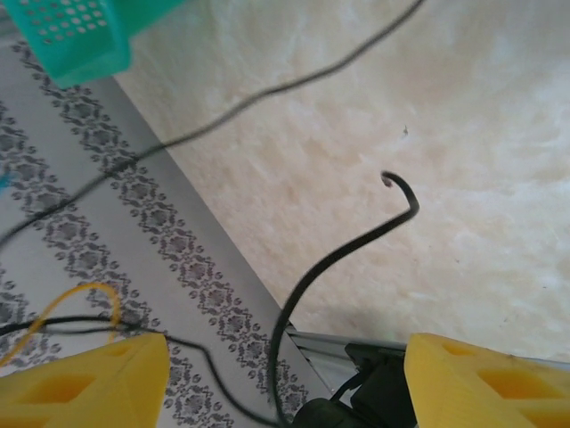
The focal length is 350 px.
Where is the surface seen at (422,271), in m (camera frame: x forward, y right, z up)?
(0.273, 0.107, -0.042)

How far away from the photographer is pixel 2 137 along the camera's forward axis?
575 millimetres

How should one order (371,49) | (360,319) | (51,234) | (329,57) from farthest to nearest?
(51,234)
(360,319)
(329,57)
(371,49)

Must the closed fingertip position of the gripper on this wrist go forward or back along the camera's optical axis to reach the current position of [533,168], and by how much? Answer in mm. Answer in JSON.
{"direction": "forward", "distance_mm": 75}

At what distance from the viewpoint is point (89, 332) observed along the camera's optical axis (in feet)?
1.800

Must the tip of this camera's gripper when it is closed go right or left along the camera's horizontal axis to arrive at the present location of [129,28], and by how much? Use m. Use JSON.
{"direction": "left", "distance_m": 0.092}

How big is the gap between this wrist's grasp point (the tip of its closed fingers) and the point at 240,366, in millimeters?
579

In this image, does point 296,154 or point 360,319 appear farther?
point 360,319

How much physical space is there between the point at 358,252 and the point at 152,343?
262mm

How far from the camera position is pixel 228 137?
15.74 inches

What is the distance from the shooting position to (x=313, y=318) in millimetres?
515

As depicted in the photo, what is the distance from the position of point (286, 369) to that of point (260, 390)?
0.060 metres

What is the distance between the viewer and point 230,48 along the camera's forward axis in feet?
0.987

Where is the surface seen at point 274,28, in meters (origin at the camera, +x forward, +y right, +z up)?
(0.248, -0.007, 0.135)

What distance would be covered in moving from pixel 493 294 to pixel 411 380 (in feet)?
0.580

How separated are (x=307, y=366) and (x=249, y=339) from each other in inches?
4.94

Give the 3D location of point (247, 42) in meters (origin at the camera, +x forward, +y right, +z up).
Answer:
(0.280, -0.031, 0.141)

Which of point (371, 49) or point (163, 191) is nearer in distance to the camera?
point (371, 49)

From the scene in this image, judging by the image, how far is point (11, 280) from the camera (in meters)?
0.532

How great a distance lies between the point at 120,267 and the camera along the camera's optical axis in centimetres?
59.2

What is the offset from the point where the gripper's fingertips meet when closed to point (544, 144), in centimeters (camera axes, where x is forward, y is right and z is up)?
(6.5, 11.8, 6.9)

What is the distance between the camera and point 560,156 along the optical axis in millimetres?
157

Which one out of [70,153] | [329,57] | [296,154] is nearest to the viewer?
[329,57]

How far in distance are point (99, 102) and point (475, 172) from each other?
2.190 feet

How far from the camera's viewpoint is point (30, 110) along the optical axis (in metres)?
0.601

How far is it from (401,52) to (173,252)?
0.537 m

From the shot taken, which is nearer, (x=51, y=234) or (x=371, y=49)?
(x=371, y=49)
